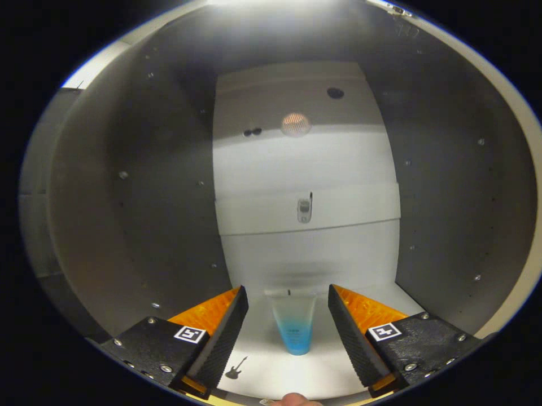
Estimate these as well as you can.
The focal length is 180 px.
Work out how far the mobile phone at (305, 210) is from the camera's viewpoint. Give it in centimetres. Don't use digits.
thirty-one centimetres
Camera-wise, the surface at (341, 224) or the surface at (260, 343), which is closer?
the surface at (260, 343)
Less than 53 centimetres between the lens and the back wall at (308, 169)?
yes
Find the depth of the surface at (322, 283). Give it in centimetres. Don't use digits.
thirty centimetres
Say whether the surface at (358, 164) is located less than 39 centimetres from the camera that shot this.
yes
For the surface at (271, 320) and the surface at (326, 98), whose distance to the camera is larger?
the surface at (326, 98)
